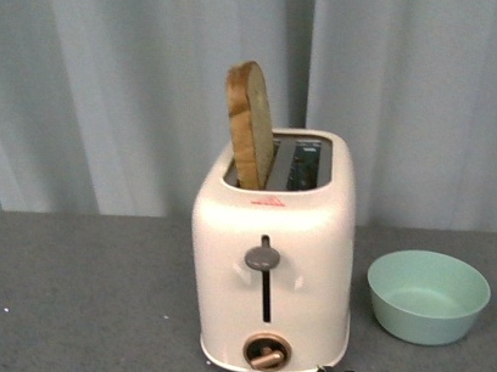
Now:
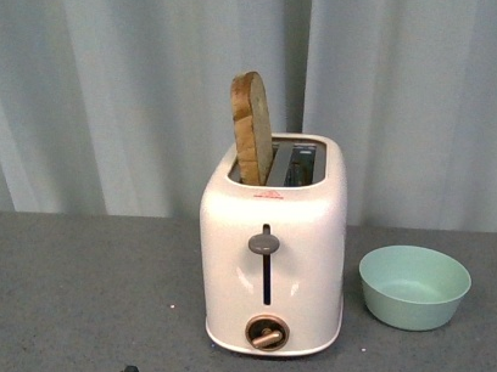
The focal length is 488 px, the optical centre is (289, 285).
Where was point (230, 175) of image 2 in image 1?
[226, 178]
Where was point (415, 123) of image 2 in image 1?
[428, 116]
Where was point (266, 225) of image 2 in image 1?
[265, 236]
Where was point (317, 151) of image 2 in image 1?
[322, 148]
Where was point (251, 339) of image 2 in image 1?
[249, 359]
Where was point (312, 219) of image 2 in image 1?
[316, 229]
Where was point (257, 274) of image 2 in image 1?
[256, 289]
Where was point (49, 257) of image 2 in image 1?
[36, 261]
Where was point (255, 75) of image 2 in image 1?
[253, 66]
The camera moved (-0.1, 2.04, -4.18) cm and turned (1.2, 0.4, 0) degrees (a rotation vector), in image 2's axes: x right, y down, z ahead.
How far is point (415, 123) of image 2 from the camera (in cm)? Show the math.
In image 1: (428, 116)
Lens distortion: small
Corrected for the turn = (428, 116) rotated by (-1.2, -0.4, 0) degrees = (423, 128)
Disparity in x = 423 − 415 = 8 px, too small to triangulate
Depth by eye ≈ 64.5 cm
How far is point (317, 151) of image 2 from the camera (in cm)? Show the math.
In image 1: (322, 148)
Lens distortion: small
Corrected for the turn = (322, 148) rotated by (-1.2, -0.4, 0) degrees = (318, 159)
Disparity in y = 159 − 151 = 8 px, too small to triangulate
Depth by eye ≈ 50.6 cm
